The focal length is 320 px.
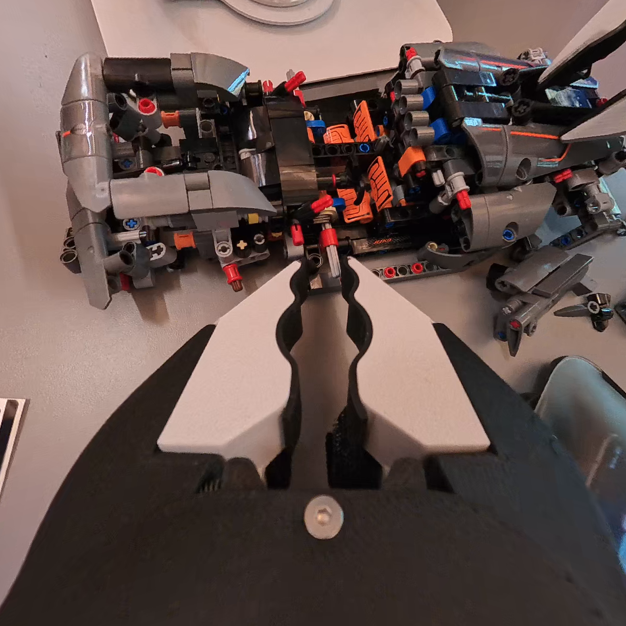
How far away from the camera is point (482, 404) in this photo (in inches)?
2.78

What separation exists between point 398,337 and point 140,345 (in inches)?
4.86

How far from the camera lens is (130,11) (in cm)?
18.7

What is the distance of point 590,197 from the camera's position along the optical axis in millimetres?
154

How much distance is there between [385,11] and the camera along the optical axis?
0.695 feet

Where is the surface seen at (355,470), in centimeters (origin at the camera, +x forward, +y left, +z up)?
(15.1, -2.0, -7.2)

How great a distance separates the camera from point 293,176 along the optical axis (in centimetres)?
13.5

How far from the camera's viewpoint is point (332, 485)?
0.15m

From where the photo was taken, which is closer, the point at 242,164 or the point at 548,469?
the point at 548,469

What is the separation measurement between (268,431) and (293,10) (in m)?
0.25

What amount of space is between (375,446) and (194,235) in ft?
0.37

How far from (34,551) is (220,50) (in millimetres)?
240

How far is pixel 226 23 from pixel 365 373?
9.37 inches

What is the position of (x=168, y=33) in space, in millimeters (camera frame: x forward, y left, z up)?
(187, 87, 168)

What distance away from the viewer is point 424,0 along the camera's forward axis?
21.9 centimetres

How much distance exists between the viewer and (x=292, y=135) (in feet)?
0.45

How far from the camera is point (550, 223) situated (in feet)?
0.64

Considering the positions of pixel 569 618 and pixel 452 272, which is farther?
pixel 452 272

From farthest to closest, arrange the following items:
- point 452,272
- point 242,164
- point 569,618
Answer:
point 452,272, point 242,164, point 569,618

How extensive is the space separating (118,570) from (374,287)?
91mm

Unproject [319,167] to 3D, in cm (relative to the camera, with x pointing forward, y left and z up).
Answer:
(15.1, -0.4, 7.1)

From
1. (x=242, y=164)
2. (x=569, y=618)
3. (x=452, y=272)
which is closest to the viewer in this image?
(x=569, y=618)
